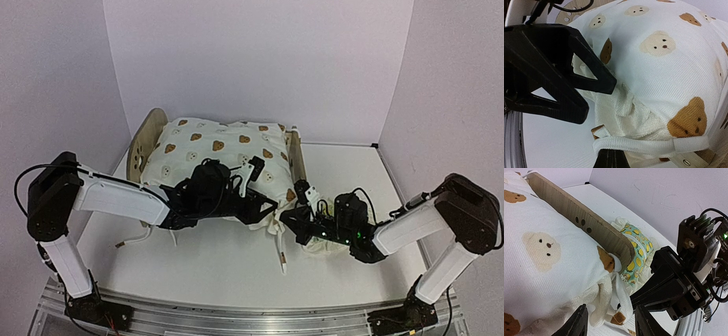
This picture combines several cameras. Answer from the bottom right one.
Input: Which way to the green lemon-print pillow seen at <639, 254> from the tool tip, left or right? Return JSON.
Output: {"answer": "right"}
Input: Please estimate how far the green lemon-print pillow seen at <639, 254> lies ahead of the gripper tips along its pointing axis. In inches, please. Return JSON.
Output: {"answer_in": 8.2}
Input: Determine whether the side rail seen at <573, 210> is within 10 inches of the end-effector fingertips. Return JSON.
Output: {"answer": true}
